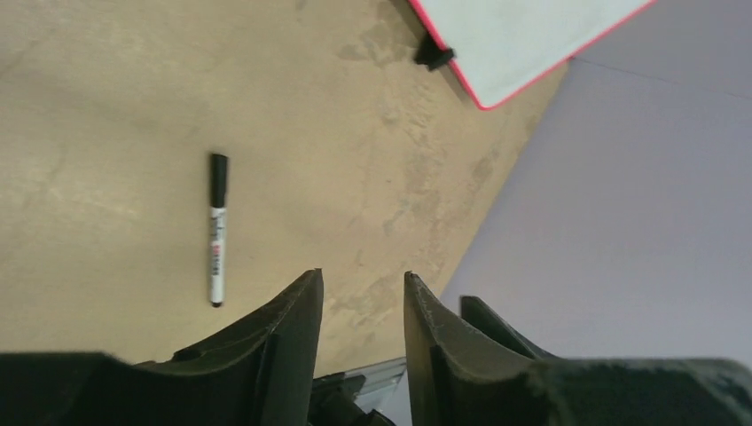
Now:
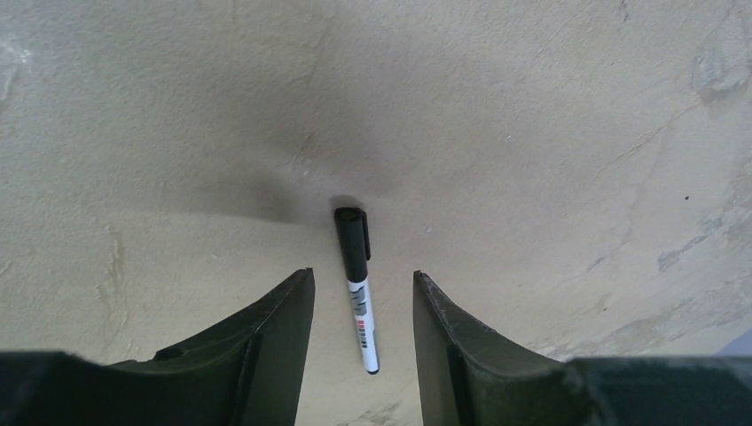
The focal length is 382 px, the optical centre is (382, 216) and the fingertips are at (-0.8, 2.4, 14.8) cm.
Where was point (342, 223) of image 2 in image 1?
[217, 157]
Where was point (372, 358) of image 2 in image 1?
[220, 287]
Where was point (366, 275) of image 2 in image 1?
[224, 203]
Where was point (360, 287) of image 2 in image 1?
[219, 214]
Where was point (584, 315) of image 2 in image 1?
[350, 269]
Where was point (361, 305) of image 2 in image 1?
[217, 230]
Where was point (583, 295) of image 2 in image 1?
[347, 249]
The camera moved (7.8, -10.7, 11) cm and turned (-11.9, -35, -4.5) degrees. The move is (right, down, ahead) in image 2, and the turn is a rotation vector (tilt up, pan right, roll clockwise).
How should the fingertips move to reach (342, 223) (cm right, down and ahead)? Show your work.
Same point in image 1: (217, 157)
Lens distortion: small
Without the rotation = (217, 157) rotated by (11.9, 35, 4.5) degrees = (468, 72)
Disparity in y = 72 − 223 = -151 px
Pixels from centre = 72 − 216 = -144 px
Depth = (focal length × move down − pixels from centre × move ahead) ÷ disparity = (382 × (-10.7) − (-144) × 11) ÷ (-151) = (-4087.4 − (-1584)) ÷ (-151) = -2503.4 ÷ (-151) = 16.6 cm
Right of the camera = (x − centre x) × depth ÷ focal length = (342 − 382) × 16.6 ÷ 382 = -1.7 cm
Down from the camera = (y − centre y) × depth ÷ focal length = (223 − 216) × 16.6 ÷ 382 = 0.3 cm
Offset = (right, down, depth) − fingertips = (-1.7, 0.3, 16.6) − (-0.8, 2.4, 14.8) = (-0.9, -2.1, 1.8) cm
Would the fingertips close on that exact spot? no
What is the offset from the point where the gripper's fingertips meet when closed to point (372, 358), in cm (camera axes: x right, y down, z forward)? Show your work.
Same point in image 1: (220, 287)
Lens distortion: small
Without the rotation = (220, 287) rotated by (11.9, 35, 4.5) degrees = (463, 200)
Disparity in y = 200 − 358 = -158 px
Pixels from centre = 200 − 216 = -16 px
Depth = (focal length × move down − pixels from centre × move ahead) ÷ disparity = (382 × (-10.7) − (-16) × 11) ÷ (-158) = (-4087.4 − (-176)) ÷ (-158) = -3911.4 ÷ (-158) = 24.8 cm
Right of the camera = (x − centre x) × depth ÷ focal length = (372 − 382) × 24.8 ÷ 382 = -0.6 cm
Down from the camera = (y − centre y) × depth ÷ focal length = (358 − 216) × 24.8 ÷ 382 = 9.2 cm
Offset = (right, down, depth) − fingertips = (-0.6, 9.2, 24.8) − (-0.8, 2.4, 14.8) = (0.2, 6.8, 10.0) cm
Would the fingertips close on that exact spot? no
